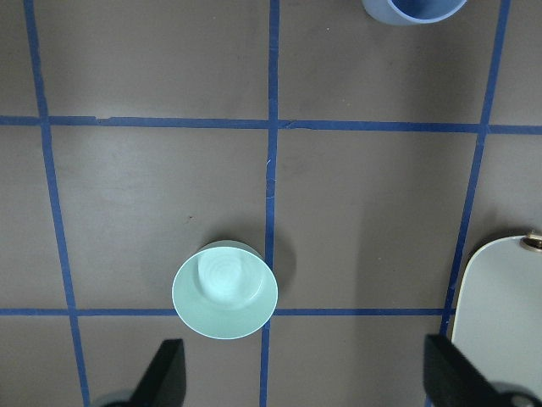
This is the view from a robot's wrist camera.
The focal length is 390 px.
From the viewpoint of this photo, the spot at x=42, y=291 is 47.3 cm away.
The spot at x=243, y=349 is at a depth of 51.3 cm.
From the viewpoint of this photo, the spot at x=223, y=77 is 40.9 cm away.
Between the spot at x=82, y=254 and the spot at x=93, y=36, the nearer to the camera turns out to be the spot at x=93, y=36.
